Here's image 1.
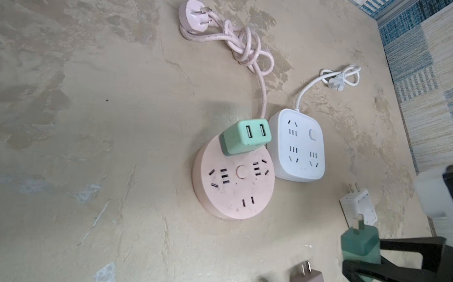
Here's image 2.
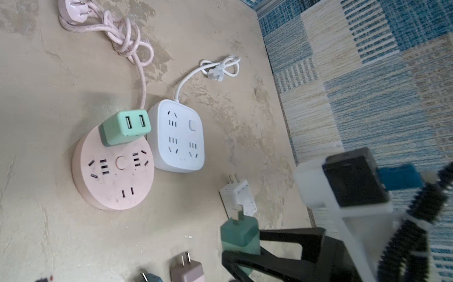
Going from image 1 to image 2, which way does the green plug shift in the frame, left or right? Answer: left
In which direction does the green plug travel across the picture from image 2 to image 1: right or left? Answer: right
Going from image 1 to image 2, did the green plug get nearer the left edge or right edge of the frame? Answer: left edge
